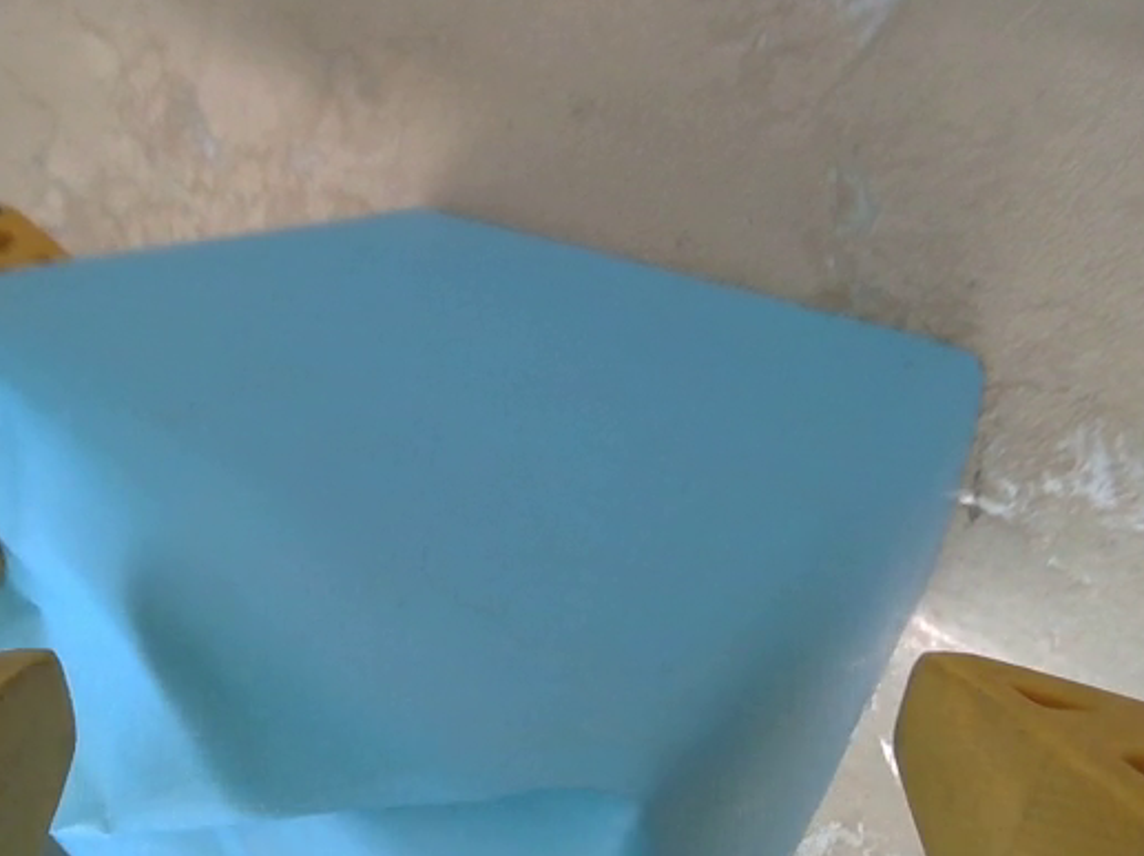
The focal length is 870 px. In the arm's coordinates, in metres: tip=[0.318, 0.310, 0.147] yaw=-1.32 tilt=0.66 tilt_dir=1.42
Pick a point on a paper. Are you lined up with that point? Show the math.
Paper: pixel (439, 514)
Where the gripper would land if lowered straight down: (483, 691)
Gap right in the picture ≈ -0.013 m
Gap up in the picture ≈ 0.015 m
Picture right, in the arm's axes = (cos(yaw), sin(yaw)) = (cos(-1.32), sin(-1.32)) = (0.248, -0.969)
Picture up, in the arm's axes = (-sin(yaw), cos(yaw)) = (0.969, 0.248)
Move = gap right * picture right + gap up * picture up = -0.013 * (0.248, -0.969) + 0.015 * (0.969, 0.248) = (0.011, 0.016) m
Goal = tip + move = (0.318, 0.310) + (0.011, 0.016) = (0.329, 0.326) m
Length of the move = sqrt(0.011^2 + 0.016^2) = 0.019 m
Lined up (within 0.02 m)? 0.019 < 0.02, so yes
